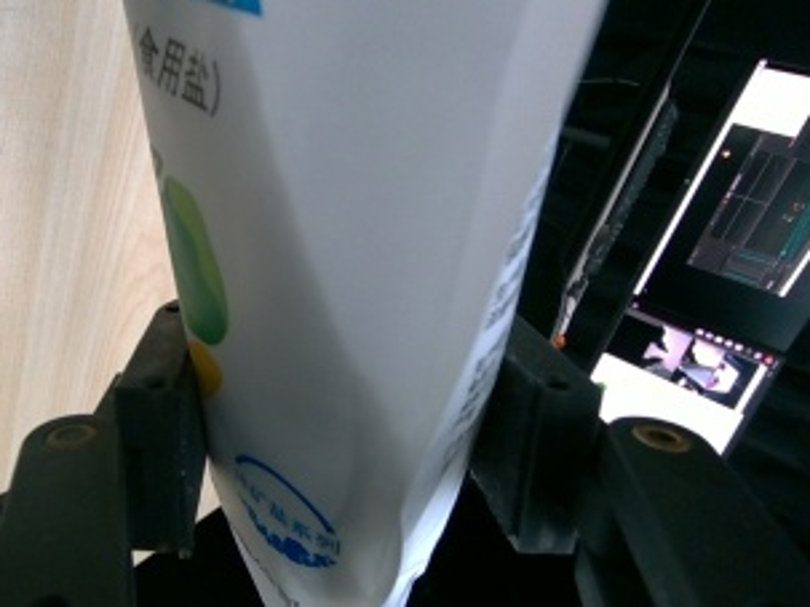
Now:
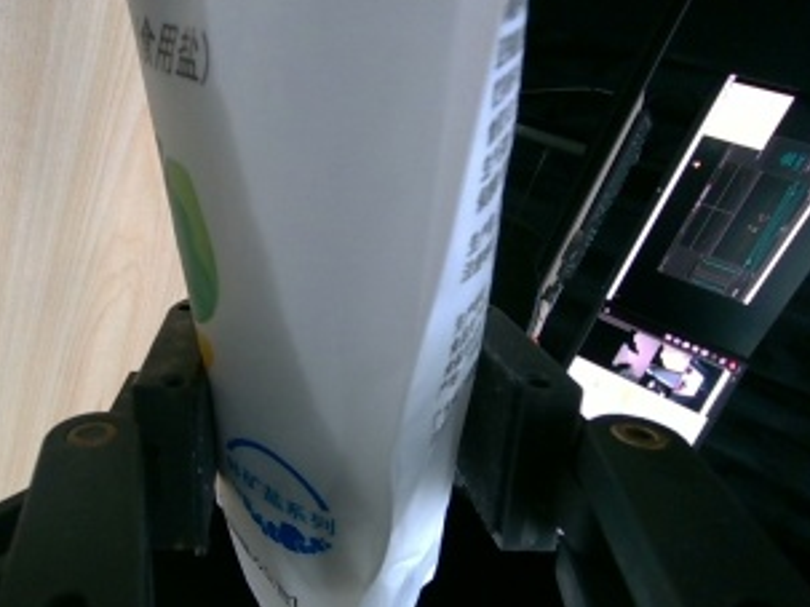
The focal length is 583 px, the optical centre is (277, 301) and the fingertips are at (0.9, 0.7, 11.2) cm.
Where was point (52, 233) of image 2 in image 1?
[78, 236]
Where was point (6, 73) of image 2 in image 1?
[32, 74]
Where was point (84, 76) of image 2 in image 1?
[108, 75]
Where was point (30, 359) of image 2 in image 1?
[59, 364]
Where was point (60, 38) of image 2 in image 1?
[84, 37]
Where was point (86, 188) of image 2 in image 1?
[112, 189]
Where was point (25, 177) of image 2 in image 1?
[51, 179]
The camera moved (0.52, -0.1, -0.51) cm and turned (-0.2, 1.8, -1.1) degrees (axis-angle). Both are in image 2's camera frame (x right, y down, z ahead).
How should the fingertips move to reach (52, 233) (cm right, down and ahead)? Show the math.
Same point in image 1: (78, 236)
Lens distortion: small
Without the rotation = (78, 236) rotated by (0.2, -1.8, 1.1) degrees = (59, 229)
Shift in x = 59 - 52 = 7 px, too small to triangulate
Depth: about 23.4 cm
Right of the camera = (x - centre x) * depth / focal length = (52 - 277) * 23.4 / 583 = -9.0 cm
Down from the camera = (y - centre y) * depth / focal length = (233 - 301) * 23.4 / 583 = -2.7 cm
Offset = (right, down, depth) - fingertips = (-9.0, -2.7, 23.4) - (0.9, 0.7, 11.2) = (-9.9, -3.4, 12.2) cm
If I closed now, would that point be between the fingertips? no
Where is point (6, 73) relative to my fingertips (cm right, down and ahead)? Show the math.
Same point in image 1: (32, 74)
Lens distortion: small
Without the rotation = (32, 74) rotated by (0.2, -1.8, 1.1) degrees = (14, 64)
Shift in y = 64 - 73 = -9 px, too small to triangulate
Depth: about 18.9 cm
Right of the camera = (x - centre x) * depth / focal length = (6 - 277) * 18.9 / 583 = -8.8 cm
Down from the camera = (y - centre y) * depth / focal length = (73 - 301) * 18.9 / 583 = -7.4 cm
Offset = (right, down, depth) - fingertips = (-8.8, -7.4, 18.9) - (0.9, 0.7, 11.2) = (-9.7, -8.1, 7.7) cm
If I closed now, would that point be between the fingertips? no
